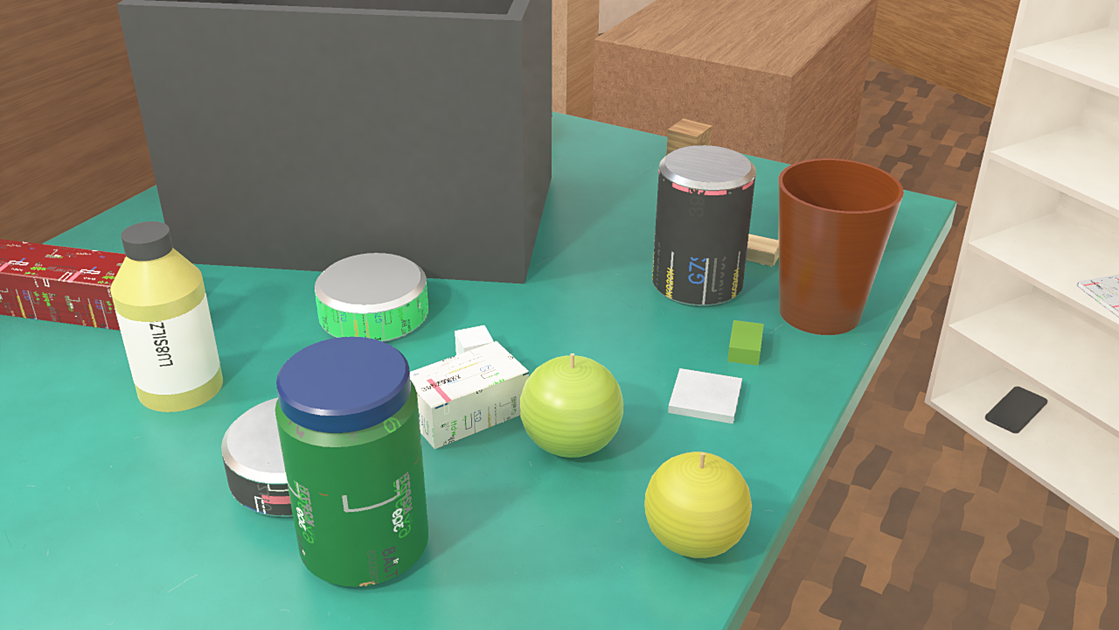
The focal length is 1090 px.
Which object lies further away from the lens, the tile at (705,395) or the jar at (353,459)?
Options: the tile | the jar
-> the tile
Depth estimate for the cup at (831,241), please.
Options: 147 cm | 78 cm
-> 78 cm
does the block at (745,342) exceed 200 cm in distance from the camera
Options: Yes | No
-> No
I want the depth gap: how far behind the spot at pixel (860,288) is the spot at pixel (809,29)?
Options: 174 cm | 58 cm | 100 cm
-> 174 cm
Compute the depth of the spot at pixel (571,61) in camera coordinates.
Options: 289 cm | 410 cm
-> 289 cm
